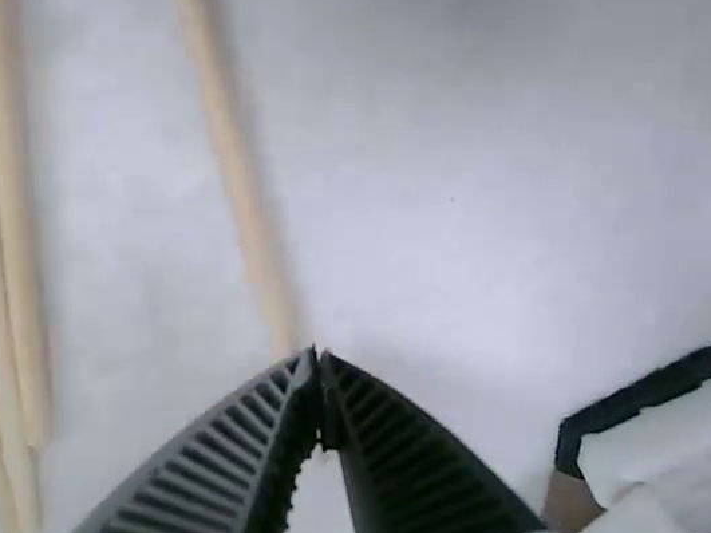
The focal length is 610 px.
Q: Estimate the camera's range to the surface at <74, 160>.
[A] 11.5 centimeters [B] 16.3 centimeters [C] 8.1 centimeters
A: [A]
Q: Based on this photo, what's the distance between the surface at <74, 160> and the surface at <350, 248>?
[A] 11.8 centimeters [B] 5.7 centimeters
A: [B]
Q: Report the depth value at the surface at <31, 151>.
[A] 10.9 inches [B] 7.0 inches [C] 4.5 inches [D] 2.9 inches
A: [C]
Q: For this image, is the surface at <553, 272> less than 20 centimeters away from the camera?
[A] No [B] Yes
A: [B]
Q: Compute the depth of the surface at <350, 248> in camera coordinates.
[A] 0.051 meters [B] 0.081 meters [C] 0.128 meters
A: [C]
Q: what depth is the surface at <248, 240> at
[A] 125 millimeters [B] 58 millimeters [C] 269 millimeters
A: [A]
